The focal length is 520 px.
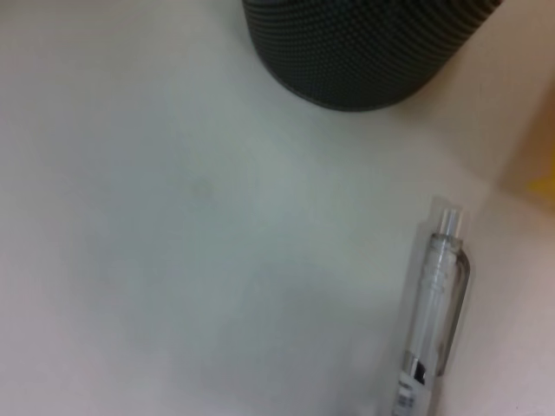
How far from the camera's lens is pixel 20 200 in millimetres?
197

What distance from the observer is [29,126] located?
0.20 meters

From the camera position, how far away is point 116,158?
196 mm

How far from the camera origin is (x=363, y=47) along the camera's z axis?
0.13 m

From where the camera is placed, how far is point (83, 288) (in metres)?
0.19

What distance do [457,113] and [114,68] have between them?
5.01 inches

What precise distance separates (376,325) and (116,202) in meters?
0.10

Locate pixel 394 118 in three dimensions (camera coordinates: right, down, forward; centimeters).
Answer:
(4.1, -3.3, 19.3)

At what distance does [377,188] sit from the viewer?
0.19m

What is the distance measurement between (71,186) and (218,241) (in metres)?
0.06

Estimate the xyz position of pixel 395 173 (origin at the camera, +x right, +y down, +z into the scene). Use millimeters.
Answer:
(41, -13, 192)

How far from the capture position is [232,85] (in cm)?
19.5

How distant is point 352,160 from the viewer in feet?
0.63

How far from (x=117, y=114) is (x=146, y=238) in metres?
0.05

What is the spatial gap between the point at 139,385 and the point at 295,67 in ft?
0.41

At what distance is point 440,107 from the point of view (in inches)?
7.58

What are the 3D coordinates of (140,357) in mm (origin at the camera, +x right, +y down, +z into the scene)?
(-52, 54, 192)

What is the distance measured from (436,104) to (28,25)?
0.15m
